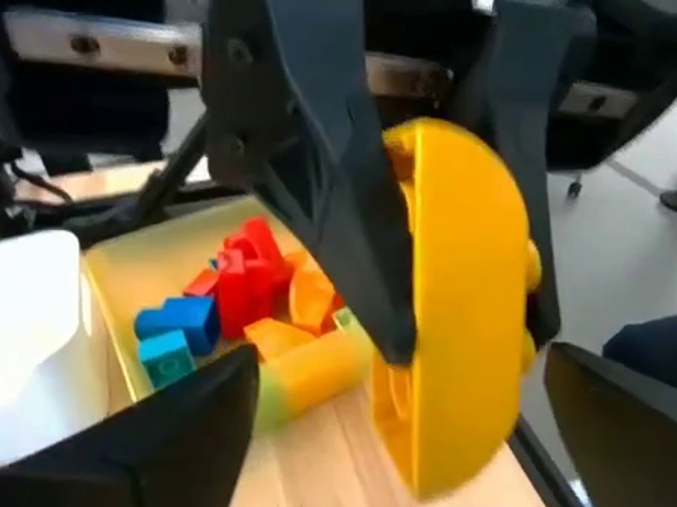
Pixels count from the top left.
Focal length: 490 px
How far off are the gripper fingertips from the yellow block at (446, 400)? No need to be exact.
approx. 1 inch
